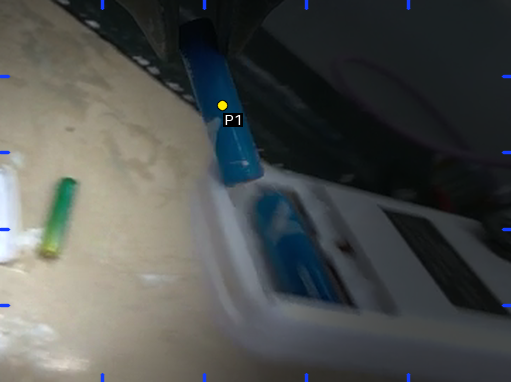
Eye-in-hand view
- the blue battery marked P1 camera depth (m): 0.132
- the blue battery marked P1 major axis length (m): 0.043
